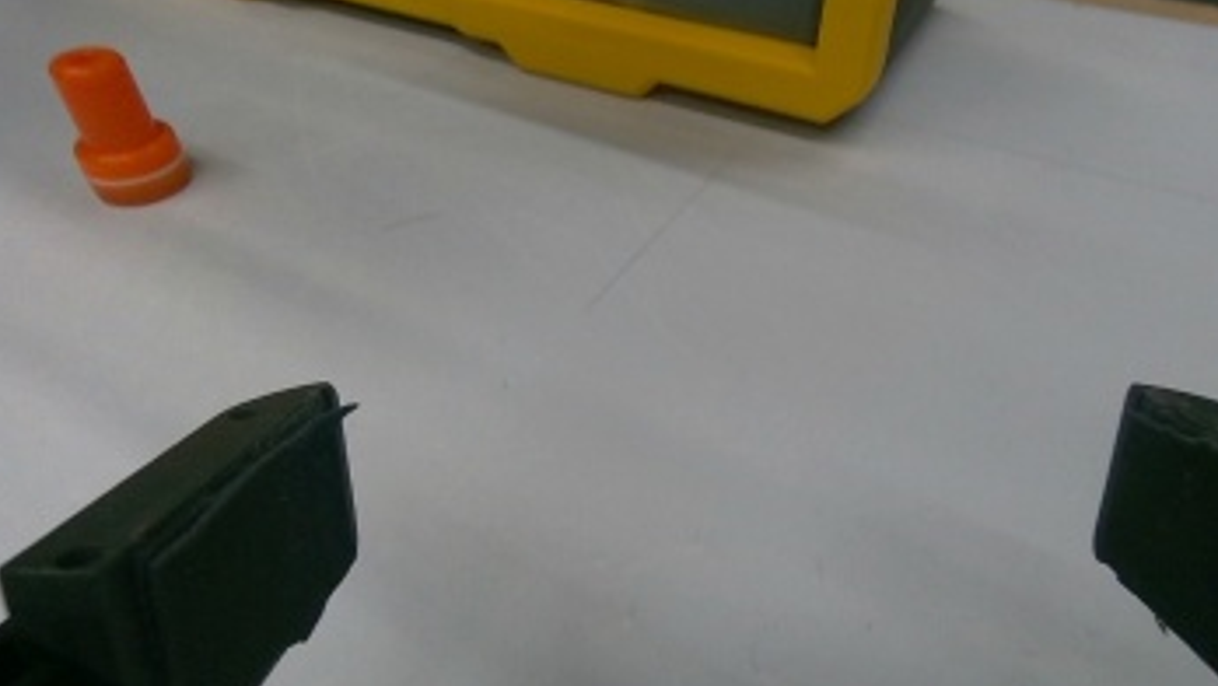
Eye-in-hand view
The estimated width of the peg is 24 millimetres.
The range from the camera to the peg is 205 millimetres.
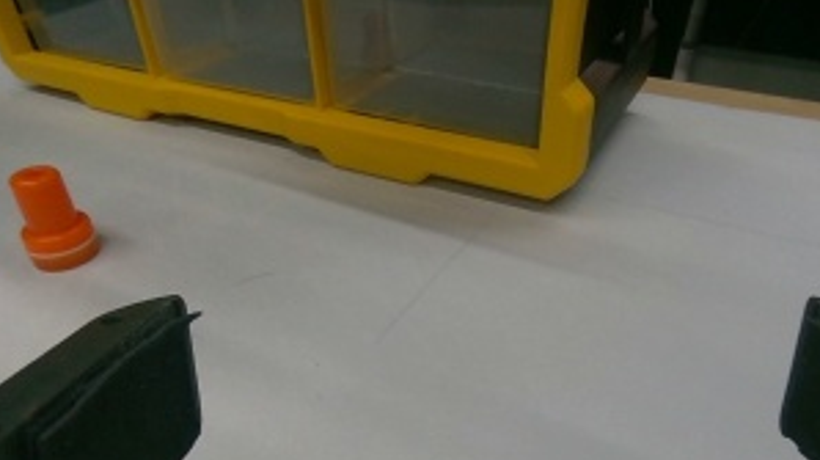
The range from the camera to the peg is 232 millimetres.
